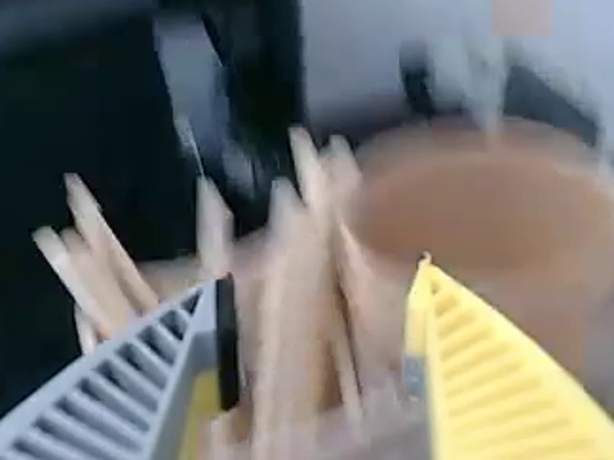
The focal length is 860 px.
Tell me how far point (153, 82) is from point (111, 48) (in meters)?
0.044

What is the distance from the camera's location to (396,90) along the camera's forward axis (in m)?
1.831

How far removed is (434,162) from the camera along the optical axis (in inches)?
10.37

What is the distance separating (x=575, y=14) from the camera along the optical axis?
1.235 m

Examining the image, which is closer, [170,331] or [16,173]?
[170,331]

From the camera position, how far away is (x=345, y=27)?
1740mm

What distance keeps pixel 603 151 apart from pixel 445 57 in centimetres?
47.9

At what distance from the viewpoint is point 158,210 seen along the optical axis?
0.549 meters

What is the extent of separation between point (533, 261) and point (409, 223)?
39 mm

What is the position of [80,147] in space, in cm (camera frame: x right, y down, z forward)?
(-13.1, -4.8, 49.6)

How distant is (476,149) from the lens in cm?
26.2

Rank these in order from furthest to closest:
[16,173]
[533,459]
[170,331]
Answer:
[16,173] > [170,331] > [533,459]

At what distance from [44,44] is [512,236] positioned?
299 millimetres

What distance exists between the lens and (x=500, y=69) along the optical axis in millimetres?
1490

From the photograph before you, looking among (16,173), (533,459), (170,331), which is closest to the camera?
(533,459)

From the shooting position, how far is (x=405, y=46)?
1775 millimetres

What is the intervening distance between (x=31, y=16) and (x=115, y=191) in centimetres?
11.7

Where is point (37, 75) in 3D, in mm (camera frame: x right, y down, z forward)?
(-148, -85, 465)

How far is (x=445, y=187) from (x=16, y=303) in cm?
28.9

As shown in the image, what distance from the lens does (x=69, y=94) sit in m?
0.480

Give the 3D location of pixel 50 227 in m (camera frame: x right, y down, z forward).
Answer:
(-0.150, -0.002, 0.505)
